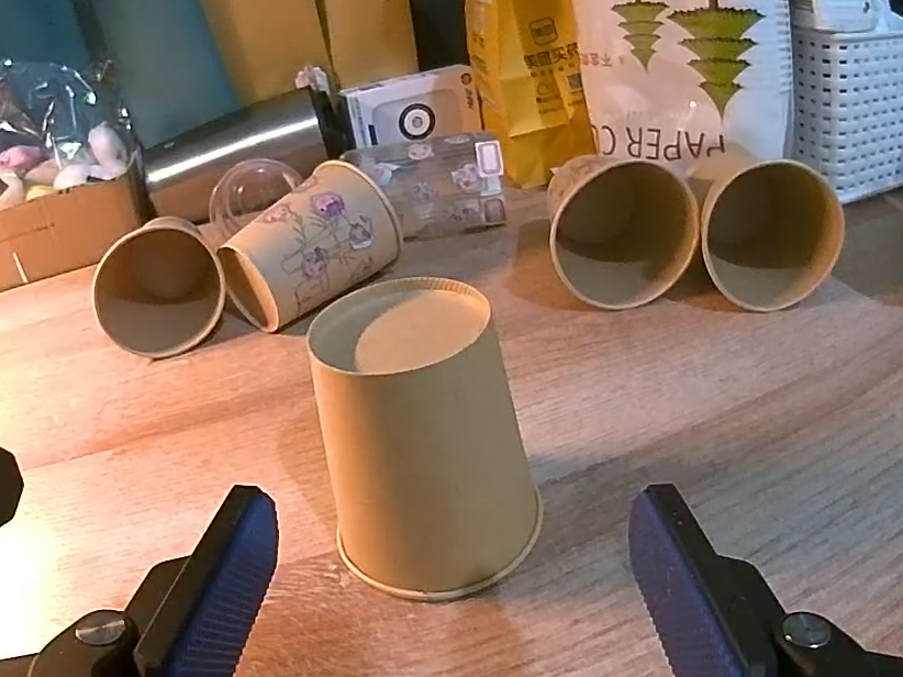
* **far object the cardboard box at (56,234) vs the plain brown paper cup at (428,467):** cardboard box
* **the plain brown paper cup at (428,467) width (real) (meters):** 0.054
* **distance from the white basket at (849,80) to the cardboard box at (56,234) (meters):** 0.569
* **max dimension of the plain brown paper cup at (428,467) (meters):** 0.098
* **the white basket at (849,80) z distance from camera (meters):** 0.339
